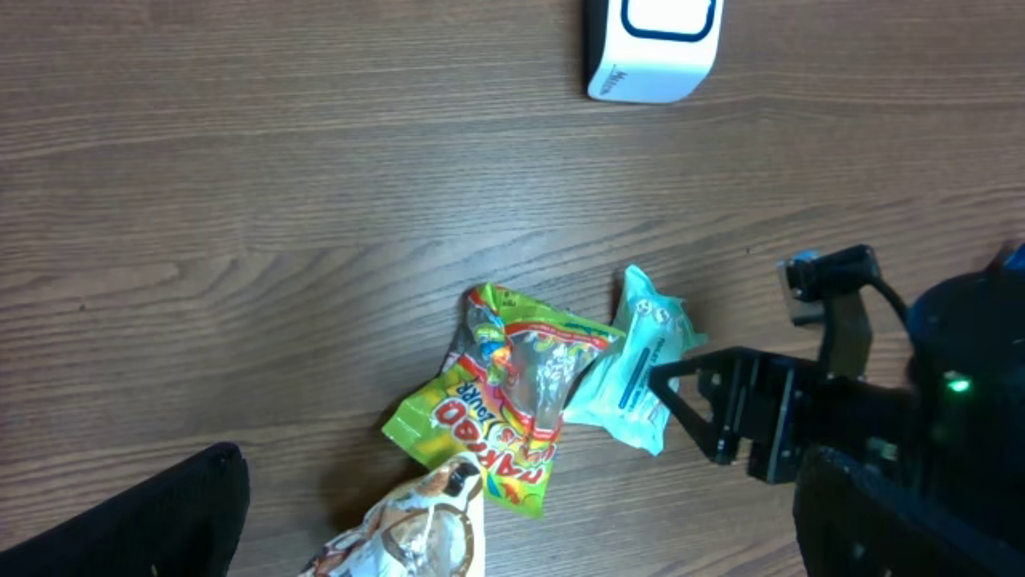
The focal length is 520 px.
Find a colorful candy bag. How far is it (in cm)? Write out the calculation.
Pixel: (486, 409)
Edges: (471, 451), (538, 302)
Size in the image = √((538 - 471)² + (451 - 302)²) = 163 px
Actual size ≈ 11.7 cm
Distance = focal length · actual size / size in the image = 520 · 11.7 / 163 = 37.3 cm
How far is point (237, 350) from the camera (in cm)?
37.5
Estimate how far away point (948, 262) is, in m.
0.501
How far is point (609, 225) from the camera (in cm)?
43.4
